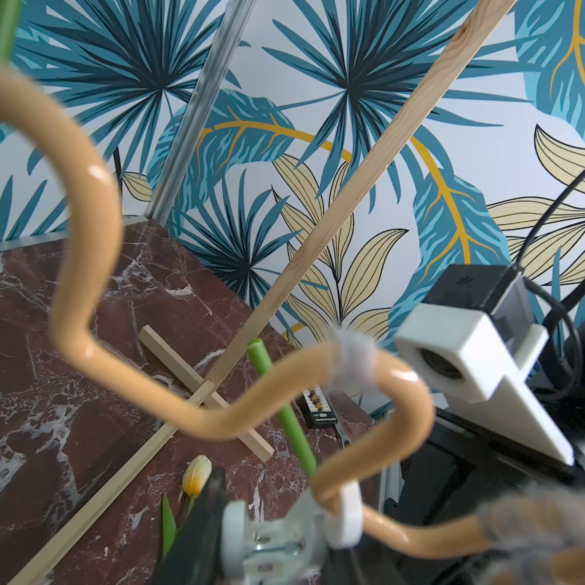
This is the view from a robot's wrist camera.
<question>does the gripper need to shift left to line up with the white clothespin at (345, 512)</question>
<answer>no</answer>
